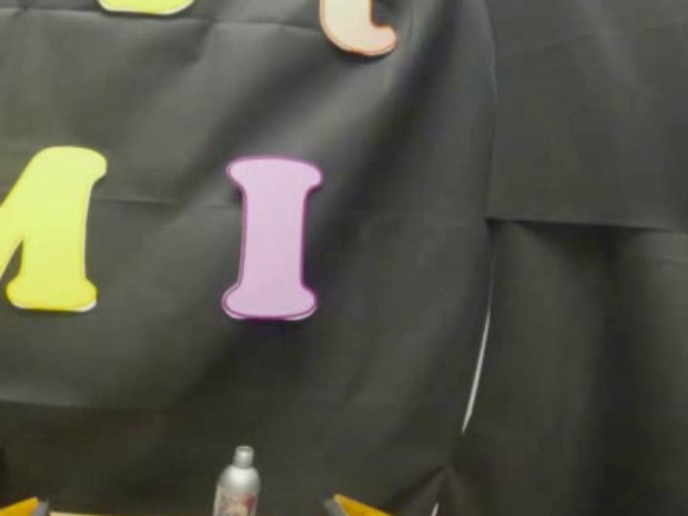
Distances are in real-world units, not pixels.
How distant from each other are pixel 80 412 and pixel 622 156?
96.9 centimetres

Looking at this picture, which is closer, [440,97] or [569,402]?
[569,402]

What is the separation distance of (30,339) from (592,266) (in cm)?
88.4

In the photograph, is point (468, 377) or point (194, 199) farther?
point (468, 377)

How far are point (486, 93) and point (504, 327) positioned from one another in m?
0.52

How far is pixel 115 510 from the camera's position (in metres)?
0.75

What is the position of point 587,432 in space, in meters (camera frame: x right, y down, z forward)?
(0.400, 0.280, 0.724)

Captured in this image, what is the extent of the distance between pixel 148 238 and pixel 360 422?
0.51m

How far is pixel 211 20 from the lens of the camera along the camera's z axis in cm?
85.5

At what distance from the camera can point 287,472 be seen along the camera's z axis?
2.824 ft

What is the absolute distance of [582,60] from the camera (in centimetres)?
81.5

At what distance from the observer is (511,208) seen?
0.95 metres

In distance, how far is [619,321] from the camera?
715 mm

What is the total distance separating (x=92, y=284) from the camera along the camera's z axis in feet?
2.44

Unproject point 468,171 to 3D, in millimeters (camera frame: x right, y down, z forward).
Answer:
(247, -187, 999)

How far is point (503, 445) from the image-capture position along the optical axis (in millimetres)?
871

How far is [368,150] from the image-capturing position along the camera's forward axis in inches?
36.08

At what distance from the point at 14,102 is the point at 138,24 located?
0.27m

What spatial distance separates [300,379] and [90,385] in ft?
1.14

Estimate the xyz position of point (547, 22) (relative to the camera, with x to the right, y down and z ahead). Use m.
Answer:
(0.438, -0.513, 0.891)

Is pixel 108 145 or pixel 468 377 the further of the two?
pixel 468 377
